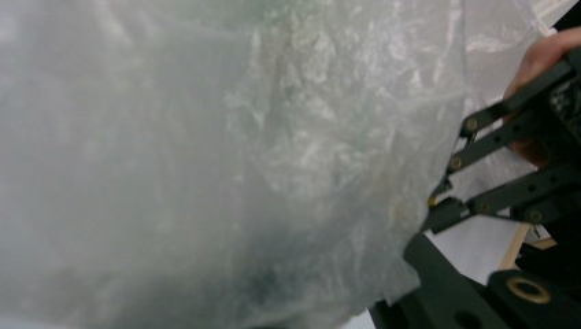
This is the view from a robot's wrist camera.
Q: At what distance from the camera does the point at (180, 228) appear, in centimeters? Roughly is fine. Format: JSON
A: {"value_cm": 10}
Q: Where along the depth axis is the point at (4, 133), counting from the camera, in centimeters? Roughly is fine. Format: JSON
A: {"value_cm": 10}
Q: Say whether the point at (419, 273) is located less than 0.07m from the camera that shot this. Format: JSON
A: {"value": true}
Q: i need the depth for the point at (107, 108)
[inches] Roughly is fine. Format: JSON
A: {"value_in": 5}
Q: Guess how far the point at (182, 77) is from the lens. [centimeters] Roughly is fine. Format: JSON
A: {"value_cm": 13}
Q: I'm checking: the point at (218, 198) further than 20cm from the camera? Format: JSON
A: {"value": false}
